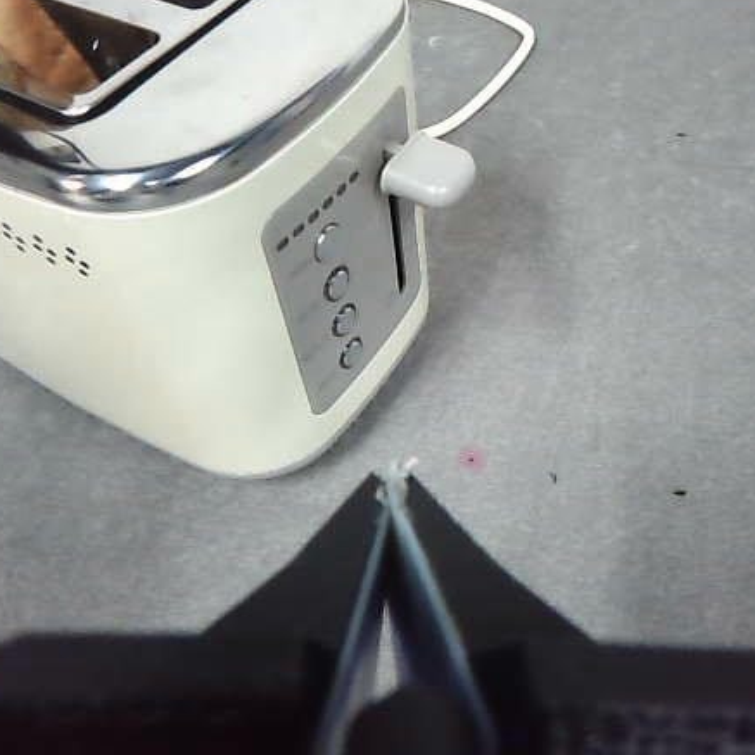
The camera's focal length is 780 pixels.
Relative to the gripper, how far over to the left or right is the toaster seen at (133,270)? (in m)
Answer: left 0.078 metres
Find the depth of the button seen at (431,171). (in m)
Answer: around 0.272 metres
Is the gripper going to be short of the toaster seen at (133,270) even after moving 0.2 metres in the direction it points? Reply YES or NO.
Answer: NO
How far to the left or right of where the gripper is pointing is the button seen at (431,171)? (in m)
Answer: right 0.010 metres
In the image, to point at the button seen at (431,171), up or down for the end effector?
Answer: up
